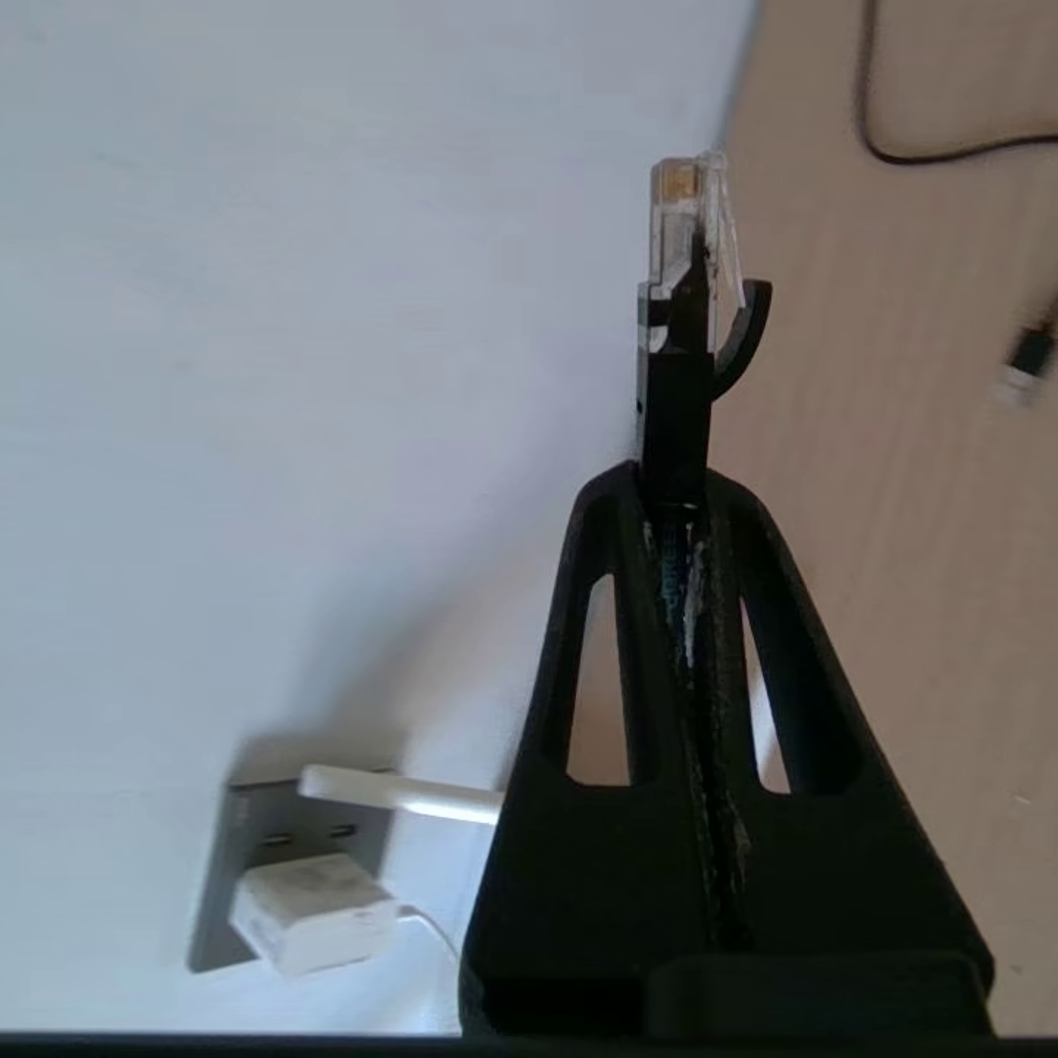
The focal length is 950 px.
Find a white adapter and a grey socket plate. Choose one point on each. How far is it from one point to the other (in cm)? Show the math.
White adapter: at (312, 913), depth ≈ 40.6 cm
Grey socket plate: at (279, 828), depth ≈ 42.4 cm
Offset across the image ≈ 3.7 cm
Depth offset = 42.4 − 40.6 = 1.8 cm
Straight-line distance = √(offset across the image² + depth offset²) = √(3.7² + 1.8²) = 4.1 cm
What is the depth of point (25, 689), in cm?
34.4
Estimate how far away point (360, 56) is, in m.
0.36
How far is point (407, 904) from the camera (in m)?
0.50
